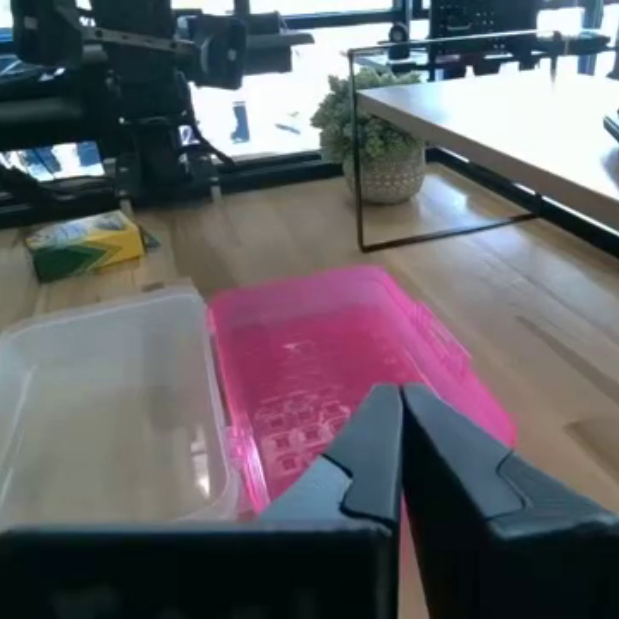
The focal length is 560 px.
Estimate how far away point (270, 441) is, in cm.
31.5
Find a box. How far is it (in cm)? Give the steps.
Location: (76, 246)
Edges: (33, 257), (138, 231)
Size in pixels = √((138 - 33)² + (257 - 231)²) = 108 px
Physical size ≈ 9.3 cm
Depth = focal length × physical size / size in pixels = 560 × 9.3 / 108 = 48.2 cm
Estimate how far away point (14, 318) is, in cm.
45.2
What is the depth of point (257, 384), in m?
0.36
